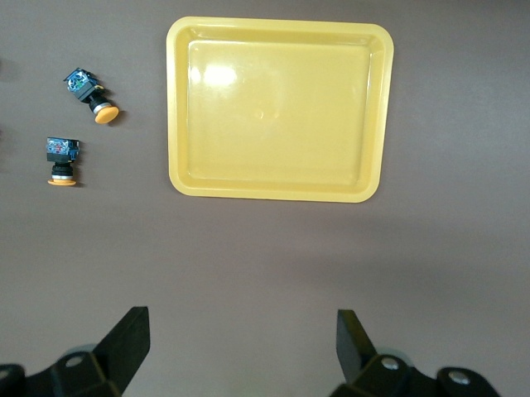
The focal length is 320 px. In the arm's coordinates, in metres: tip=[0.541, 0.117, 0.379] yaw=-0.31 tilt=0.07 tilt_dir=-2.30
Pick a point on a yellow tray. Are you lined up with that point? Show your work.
Yellow tray: at (277, 102)
Going straight down, the gripper lands at: (264, 196)
Offset right in the picture ~ 0.023 m
Offset up in the picture ~ 0.149 m
Picture right, in the arm's axes = (cos(yaw), sin(yaw)) = (cos(-0.31), sin(-0.31)) = (0.952, -0.305)
Picture up, in the arm's axes = (-sin(yaw), cos(yaw)) = (0.305, 0.952)
Move = offset right * picture right + offset up * picture up = 0.023 * (0.952, -0.305) + 0.149 * (0.305, 0.952) = (0.067, 0.135) m
Goal = tip + move = (0.541, 0.117) + (0.067, 0.135) = (0.608, 0.252) m
Length of the move = sqrt(0.067**2 + 0.135**2) = 0.151 m
Lined up (within 0.02 m)? 0.151 >= 0.02, so no
